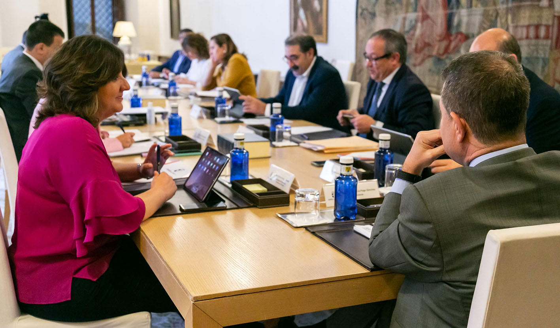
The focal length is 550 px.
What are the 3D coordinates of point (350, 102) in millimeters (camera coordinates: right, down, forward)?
(523, -459, 4125)

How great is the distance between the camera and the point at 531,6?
3.58 meters

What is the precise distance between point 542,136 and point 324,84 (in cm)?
183

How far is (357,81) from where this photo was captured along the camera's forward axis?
5.79 meters

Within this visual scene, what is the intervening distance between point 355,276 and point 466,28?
11.4 feet

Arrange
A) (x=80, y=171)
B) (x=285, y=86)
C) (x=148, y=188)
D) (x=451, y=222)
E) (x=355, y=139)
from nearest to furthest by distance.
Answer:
(x=451, y=222) < (x=80, y=171) < (x=148, y=188) < (x=355, y=139) < (x=285, y=86)

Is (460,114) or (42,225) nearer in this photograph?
(460,114)

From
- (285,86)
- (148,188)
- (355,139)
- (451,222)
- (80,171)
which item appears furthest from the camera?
(285,86)

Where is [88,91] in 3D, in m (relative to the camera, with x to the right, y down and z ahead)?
(-0.59, -0.22, 1.70)

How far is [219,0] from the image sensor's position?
9.37 meters

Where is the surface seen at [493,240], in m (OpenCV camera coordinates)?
(0.39, 0.14, 1.02)

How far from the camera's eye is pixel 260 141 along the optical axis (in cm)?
263

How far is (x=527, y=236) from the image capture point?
1023 millimetres

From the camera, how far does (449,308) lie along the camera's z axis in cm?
121

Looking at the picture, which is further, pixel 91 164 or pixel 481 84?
pixel 91 164

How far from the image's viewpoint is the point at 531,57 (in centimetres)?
364

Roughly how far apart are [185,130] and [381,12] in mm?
2678

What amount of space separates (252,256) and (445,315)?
0.49 m

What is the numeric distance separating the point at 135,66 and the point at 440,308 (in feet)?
28.4

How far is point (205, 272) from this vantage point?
51.8 inches

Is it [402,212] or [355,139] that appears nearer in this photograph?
[402,212]

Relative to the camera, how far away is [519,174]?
1199 millimetres

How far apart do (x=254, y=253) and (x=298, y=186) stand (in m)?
0.56
